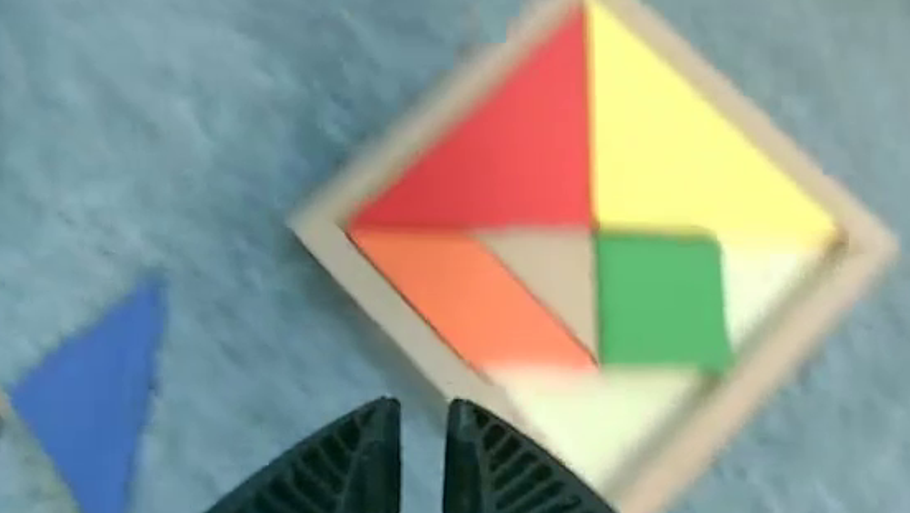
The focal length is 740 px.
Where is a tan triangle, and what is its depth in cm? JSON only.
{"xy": [553, 263], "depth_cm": 20.2}
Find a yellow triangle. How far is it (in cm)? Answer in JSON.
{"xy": [675, 169], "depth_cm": 20.8}
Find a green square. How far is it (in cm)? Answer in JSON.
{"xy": [660, 284], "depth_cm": 20.1}
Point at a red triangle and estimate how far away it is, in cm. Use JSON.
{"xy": [510, 165], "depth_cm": 20.6}
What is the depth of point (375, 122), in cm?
21.8
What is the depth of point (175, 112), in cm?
21.7
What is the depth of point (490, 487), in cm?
10.4
